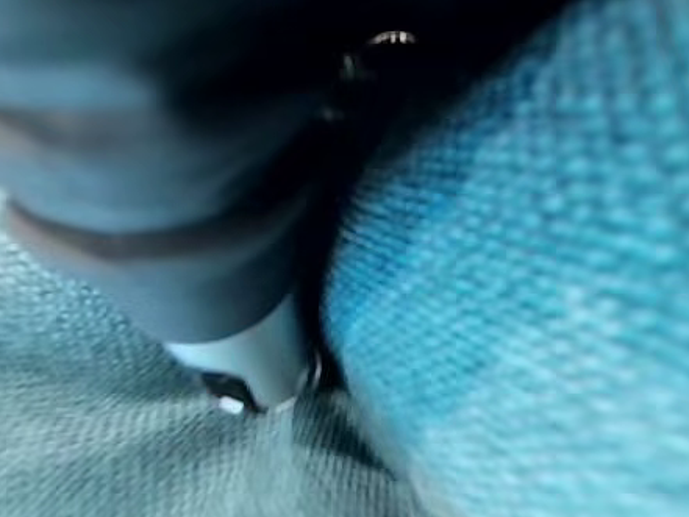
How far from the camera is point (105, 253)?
0.078m

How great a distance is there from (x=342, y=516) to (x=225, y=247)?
0.051m

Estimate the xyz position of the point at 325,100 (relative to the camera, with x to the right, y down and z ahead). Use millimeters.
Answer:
(-3, -22, 71)

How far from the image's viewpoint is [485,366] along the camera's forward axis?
0.208 feet

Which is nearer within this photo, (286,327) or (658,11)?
(658,11)

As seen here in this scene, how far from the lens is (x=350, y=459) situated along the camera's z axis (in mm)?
87

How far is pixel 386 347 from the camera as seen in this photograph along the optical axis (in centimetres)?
7.4

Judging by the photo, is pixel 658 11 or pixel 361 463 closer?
pixel 658 11

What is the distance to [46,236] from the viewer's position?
0.255 ft

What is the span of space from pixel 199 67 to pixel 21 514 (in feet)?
0.280

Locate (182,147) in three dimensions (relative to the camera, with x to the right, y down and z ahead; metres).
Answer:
(-0.020, -0.014, 0.062)

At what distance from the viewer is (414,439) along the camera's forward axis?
76 millimetres

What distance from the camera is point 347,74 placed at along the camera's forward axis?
0.077 metres

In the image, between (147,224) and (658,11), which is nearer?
(658,11)

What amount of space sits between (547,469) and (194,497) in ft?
0.211

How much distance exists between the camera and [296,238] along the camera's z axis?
7.9 cm

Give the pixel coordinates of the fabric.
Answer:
(608,285)

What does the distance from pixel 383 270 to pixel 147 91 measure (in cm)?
3.8
